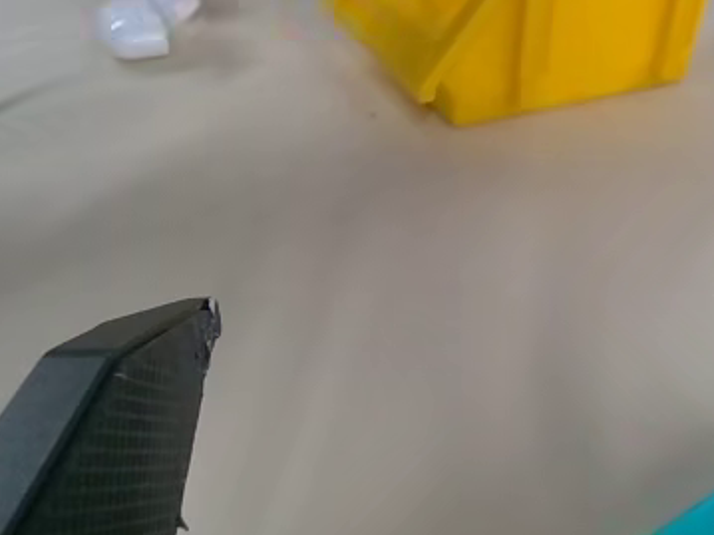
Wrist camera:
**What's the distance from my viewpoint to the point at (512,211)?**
Roughly 32 cm.

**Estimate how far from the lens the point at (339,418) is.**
Roughly 24 cm.

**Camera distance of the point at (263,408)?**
Roughly 24 cm.

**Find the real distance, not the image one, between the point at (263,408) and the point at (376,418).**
Roughly 3 cm.

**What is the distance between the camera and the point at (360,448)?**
Roughly 23 cm.

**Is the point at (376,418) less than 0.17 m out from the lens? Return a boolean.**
False

